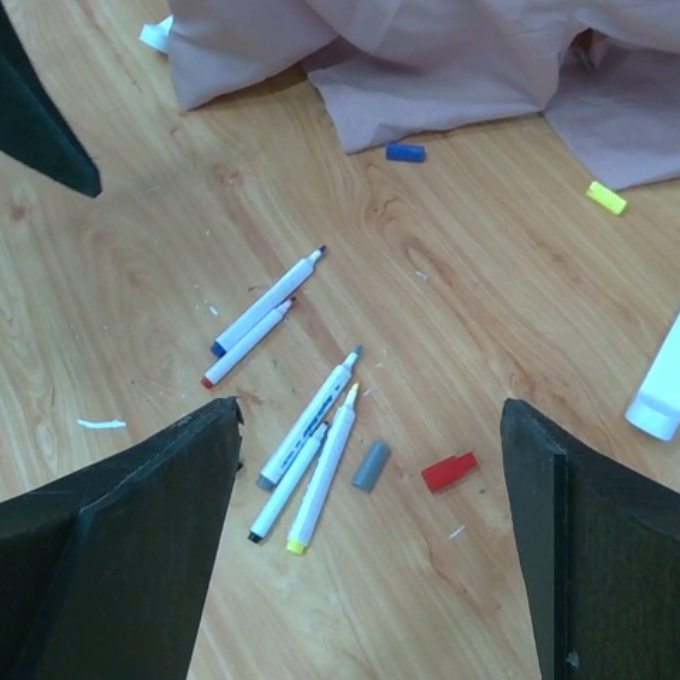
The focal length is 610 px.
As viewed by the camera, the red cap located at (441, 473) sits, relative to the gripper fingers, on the right.
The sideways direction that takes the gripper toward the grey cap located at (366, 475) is left.
